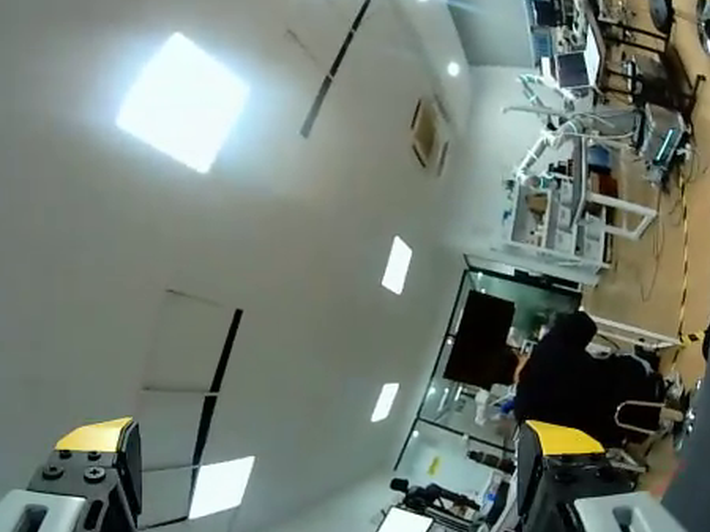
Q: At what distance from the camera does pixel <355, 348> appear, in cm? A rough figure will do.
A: 349 cm
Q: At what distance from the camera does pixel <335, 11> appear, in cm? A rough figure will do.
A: 214 cm
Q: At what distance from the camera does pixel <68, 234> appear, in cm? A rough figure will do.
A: 104 cm
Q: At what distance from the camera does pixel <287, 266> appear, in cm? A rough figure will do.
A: 235 cm
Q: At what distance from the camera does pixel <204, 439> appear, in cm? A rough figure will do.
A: 192 cm
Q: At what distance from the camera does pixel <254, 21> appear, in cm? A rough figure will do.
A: 159 cm
